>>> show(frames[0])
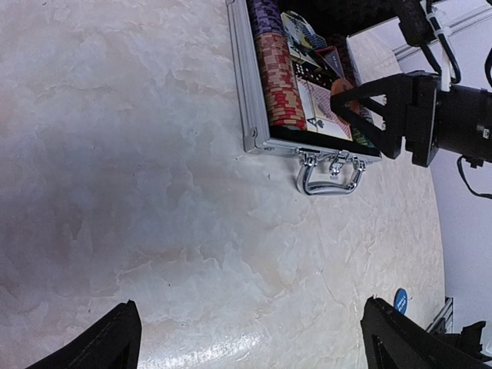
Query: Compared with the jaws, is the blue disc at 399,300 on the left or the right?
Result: Right.
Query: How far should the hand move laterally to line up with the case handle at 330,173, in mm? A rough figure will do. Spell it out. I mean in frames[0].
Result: Eighty-nine millimetres to the right.
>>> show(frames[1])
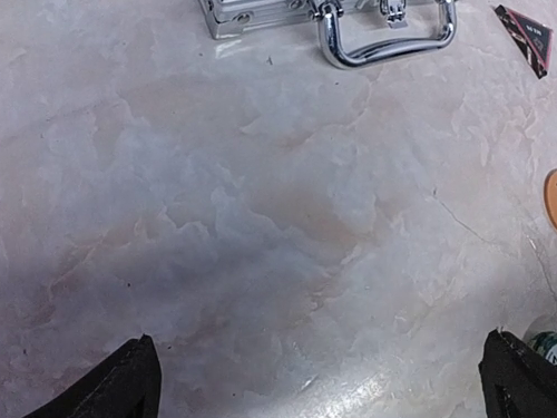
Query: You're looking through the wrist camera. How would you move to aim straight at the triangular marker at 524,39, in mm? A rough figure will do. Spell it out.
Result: One hundred seventy-one millimetres to the right, fifty-nine millimetres up.
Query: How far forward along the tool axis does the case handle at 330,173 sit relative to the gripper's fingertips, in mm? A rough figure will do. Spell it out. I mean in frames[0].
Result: One hundred ninety-six millimetres.
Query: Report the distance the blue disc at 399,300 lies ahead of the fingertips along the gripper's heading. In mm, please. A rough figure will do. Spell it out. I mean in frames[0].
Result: One hundred seventy-four millimetres.
